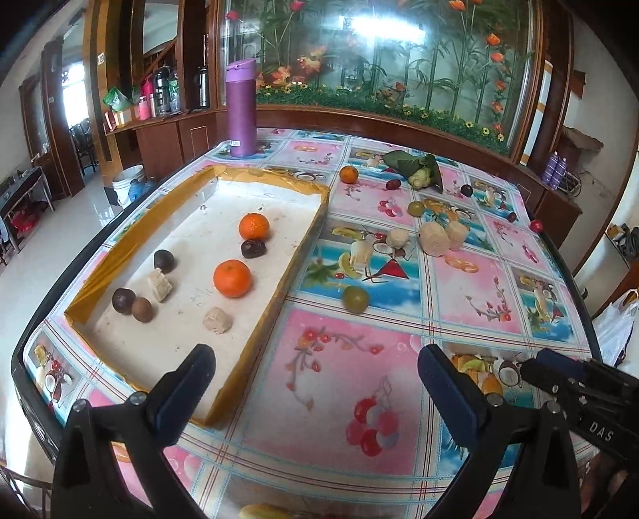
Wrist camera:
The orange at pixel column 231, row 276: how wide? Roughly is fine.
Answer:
33 mm.
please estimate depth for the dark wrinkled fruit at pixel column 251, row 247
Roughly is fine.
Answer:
249 mm.
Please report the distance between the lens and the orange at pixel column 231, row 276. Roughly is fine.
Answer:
204 mm.
